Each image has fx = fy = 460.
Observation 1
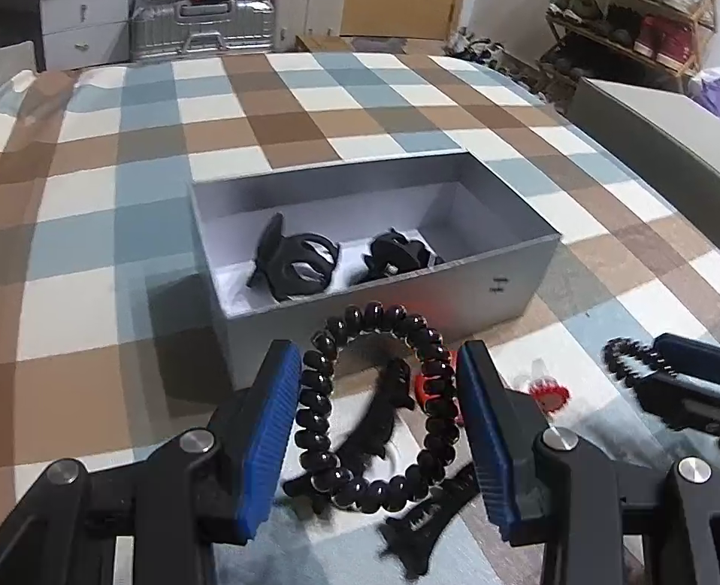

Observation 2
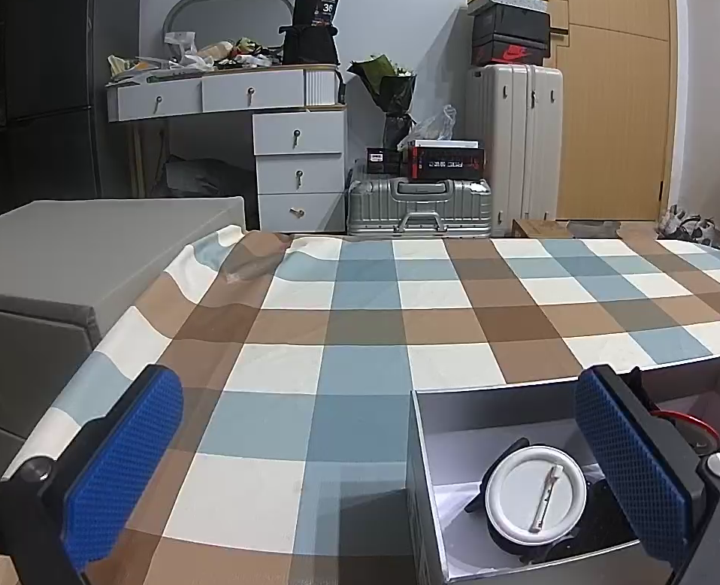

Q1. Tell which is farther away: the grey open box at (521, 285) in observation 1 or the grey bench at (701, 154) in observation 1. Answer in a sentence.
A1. For the grey open box at (521, 285) in observation 1 versus the grey bench at (701, 154) in observation 1, the deeper object is the grey bench.

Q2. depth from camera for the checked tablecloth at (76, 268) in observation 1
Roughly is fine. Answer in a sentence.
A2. The depth of the checked tablecloth at (76, 268) in observation 1 is 254 millimetres.

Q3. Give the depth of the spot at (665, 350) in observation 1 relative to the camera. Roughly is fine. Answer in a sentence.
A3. Along the camera's viewing axis, the spot at (665, 350) in observation 1 is 197 millimetres out.

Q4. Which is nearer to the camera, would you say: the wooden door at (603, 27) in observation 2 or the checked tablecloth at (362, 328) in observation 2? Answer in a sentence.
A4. Of the wooden door at (603, 27) in observation 2 and the checked tablecloth at (362, 328) in observation 2, the one in front from the camera's view is the checked tablecloth.

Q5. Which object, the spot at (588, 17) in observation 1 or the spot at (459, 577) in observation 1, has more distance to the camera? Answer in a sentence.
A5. When the spot at (588, 17) in observation 1 and the spot at (459, 577) in observation 1 are compared by camera distance, the farther is the spot at (588, 17) in observation 1.

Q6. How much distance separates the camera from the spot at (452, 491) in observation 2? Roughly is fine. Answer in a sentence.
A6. From the lens, the spot at (452, 491) in observation 2 is about 216 millimetres away.

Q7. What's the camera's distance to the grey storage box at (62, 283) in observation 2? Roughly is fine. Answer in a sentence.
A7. The grey storage box at (62, 283) in observation 2 lies at roughly 345 millimetres from the camera.

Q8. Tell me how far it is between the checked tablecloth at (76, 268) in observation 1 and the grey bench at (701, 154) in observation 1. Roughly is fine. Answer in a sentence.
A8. The Euclidean distance from the checked tablecloth at (76, 268) in observation 1 to the grey bench at (701, 154) in observation 1 measures 645 millimetres.

